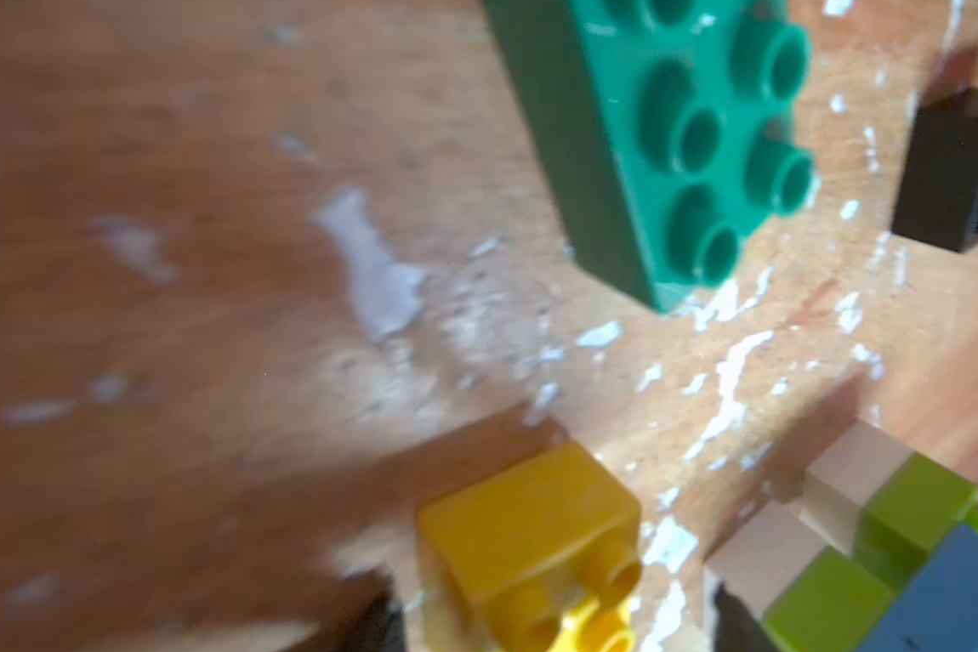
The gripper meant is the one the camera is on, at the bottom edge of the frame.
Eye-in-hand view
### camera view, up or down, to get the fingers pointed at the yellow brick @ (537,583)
up

